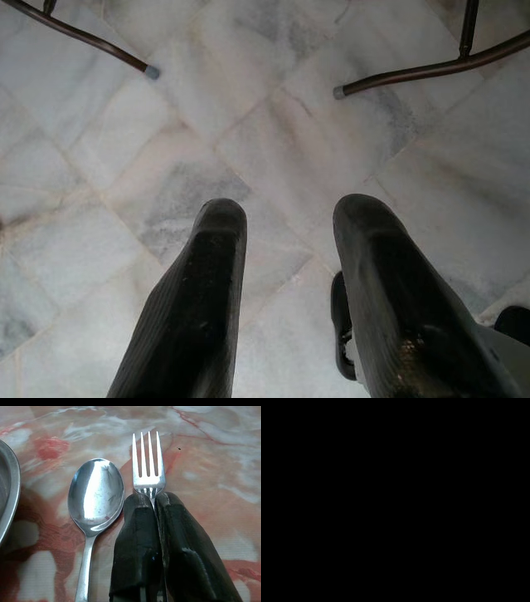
Please estimate how far the spoon located at [96, 497] lies from the fork located at [150, 482]. Give it in m. Reply in plain English. Answer: 0.048m
closer to camera: the fork located at [150, 482] or the spoon located at [96, 497]? Reply in plain English. Answer: Pretty sure it's the spoon.
what is distance of point [254, 531] to the camera
Give it in m. Reply in plain English. Answer: That's 0.103m.
I need to know which of point [176, 421] and point [27, 461] is farther from the camera. Reply in plain English. Answer: Point [176, 421] is more distant.
Need the closer of point [78, 585] and point [70, 425] to the camera. Reply in plain English. Answer: I'd say point [78, 585].
If I'm looking through this camera, how far away is point [200, 419]? Give it in m. Reply in plain English. Answer: That's 0.200m.
